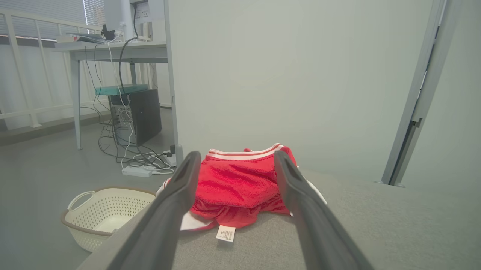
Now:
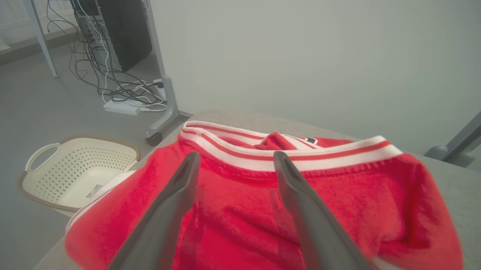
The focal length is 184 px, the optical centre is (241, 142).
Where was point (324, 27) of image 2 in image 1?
[282, 110]
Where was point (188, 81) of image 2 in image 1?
[196, 147]
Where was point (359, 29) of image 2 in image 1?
[301, 110]
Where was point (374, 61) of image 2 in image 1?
[315, 127]
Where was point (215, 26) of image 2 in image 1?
[217, 112]
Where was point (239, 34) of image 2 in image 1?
[233, 116]
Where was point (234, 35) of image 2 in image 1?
[229, 117]
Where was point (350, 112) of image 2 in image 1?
[310, 160]
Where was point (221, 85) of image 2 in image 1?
[220, 148]
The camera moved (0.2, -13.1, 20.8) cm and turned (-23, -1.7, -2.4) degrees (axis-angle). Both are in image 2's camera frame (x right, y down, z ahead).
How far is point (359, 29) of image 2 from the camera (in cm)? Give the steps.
Same point in image 1: (301, 110)
Lens distortion: too large to triangulate
Depth by eye ≈ 40.5 cm
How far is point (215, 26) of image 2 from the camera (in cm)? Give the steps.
Same point in image 1: (217, 112)
Lens distortion: small
Without the rotation = (217, 112) rotated by (23, 1.7, 2.4) degrees = (222, 25)
Shift in x = 222 - 215 = 7 px, too small to triangulate
Depth by eye ≈ 52.1 cm
